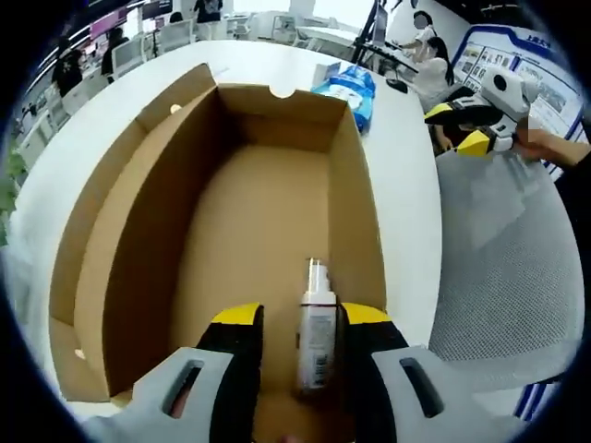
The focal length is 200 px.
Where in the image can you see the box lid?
(111, 175)

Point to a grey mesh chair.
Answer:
[503,277]

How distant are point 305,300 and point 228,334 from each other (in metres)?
0.081

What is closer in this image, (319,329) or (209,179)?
(319,329)

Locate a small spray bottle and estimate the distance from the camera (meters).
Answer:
[317,332], 0.130 meters

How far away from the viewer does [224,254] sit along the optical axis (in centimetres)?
17.0

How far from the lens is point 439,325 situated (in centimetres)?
18.1

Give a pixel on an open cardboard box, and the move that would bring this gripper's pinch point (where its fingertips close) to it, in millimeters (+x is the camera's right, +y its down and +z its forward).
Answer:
(138, 212), offset (-106, -55, -29)

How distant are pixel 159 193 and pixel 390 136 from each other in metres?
0.383

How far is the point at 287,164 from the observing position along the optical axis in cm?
23.5

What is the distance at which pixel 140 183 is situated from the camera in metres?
0.096

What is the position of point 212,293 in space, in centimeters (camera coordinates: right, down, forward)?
(-8.0, 6.5, 15.1)

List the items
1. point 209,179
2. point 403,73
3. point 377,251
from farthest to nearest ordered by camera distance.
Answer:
point 403,73 → point 209,179 → point 377,251

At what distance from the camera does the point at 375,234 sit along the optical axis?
11.1cm

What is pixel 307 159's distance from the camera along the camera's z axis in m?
0.246

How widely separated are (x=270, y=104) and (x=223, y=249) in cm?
16.2

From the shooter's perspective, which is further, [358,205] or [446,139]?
[446,139]

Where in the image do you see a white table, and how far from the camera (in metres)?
(411,203), 0.256 metres

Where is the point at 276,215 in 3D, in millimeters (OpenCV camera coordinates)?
(-27, -4, 200)

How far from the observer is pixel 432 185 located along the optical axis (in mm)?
293

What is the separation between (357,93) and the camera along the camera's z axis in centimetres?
32.4
